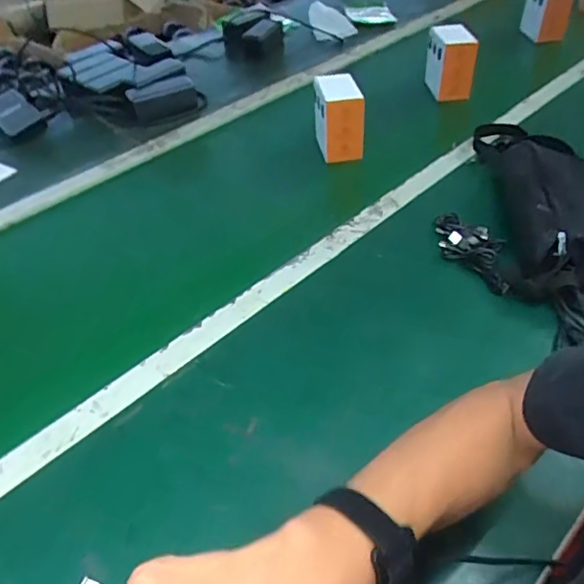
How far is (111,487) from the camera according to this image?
521 millimetres

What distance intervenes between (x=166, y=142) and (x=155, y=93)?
0.423ft

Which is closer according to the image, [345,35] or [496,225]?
[496,225]

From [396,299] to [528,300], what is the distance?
0.515 ft

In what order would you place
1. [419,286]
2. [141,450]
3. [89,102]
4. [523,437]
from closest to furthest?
[523,437]
[141,450]
[419,286]
[89,102]

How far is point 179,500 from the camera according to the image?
0.528m

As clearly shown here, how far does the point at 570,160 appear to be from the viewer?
2.475 feet

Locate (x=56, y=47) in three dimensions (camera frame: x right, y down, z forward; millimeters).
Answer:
(-946, -985, 2156)

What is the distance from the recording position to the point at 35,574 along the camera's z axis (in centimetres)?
48.3

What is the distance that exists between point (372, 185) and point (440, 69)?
0.274 m

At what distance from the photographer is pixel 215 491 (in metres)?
0.534

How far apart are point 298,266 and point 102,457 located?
0.343 meters

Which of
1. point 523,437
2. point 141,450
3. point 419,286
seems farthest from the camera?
point 419,286

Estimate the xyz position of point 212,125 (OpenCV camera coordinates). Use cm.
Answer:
(-16.1, -33.5, 107.9)

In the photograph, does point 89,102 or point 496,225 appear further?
point 89,102

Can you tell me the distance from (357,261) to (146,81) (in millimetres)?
715

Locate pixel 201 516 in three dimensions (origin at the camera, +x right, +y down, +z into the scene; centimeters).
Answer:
(-8.9, 22.1, 52.7)

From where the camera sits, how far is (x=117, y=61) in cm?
114.8

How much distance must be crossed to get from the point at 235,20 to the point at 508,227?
3.566ft

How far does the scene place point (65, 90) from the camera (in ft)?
3.866

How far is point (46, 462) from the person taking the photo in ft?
1.745

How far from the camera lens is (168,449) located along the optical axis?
0.541 metres

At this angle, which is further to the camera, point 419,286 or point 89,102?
point 89,102
